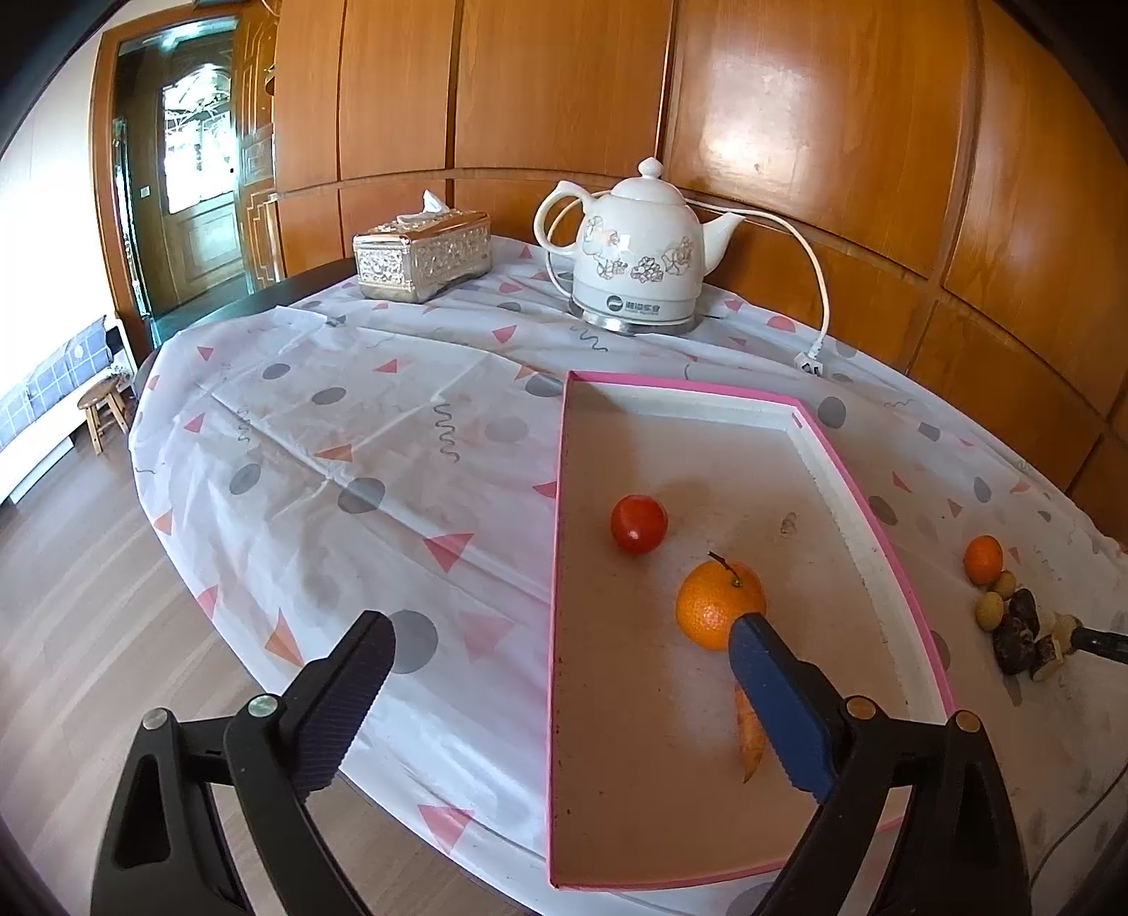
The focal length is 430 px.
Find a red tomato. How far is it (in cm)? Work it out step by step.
Pixel: (640, 520)
Edge pixels: (638, 494), (638, 554)
Apparent size = 554 − 494 = 60 px
Actual size ≈ 2.9 cm
Distance from the camera = focal length × actual size ÷ apparent size = 430 × 2.9 ÷ 60 = 20.8 cm
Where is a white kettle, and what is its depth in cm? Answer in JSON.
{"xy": [644, 252], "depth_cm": 38.1}
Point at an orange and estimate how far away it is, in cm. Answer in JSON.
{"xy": [718, 592], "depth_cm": 16.6}
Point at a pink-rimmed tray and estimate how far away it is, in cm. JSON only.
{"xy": [652, 802], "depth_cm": 12.9}
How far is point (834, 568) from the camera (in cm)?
21.7
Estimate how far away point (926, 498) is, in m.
0.284
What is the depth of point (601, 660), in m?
0.175
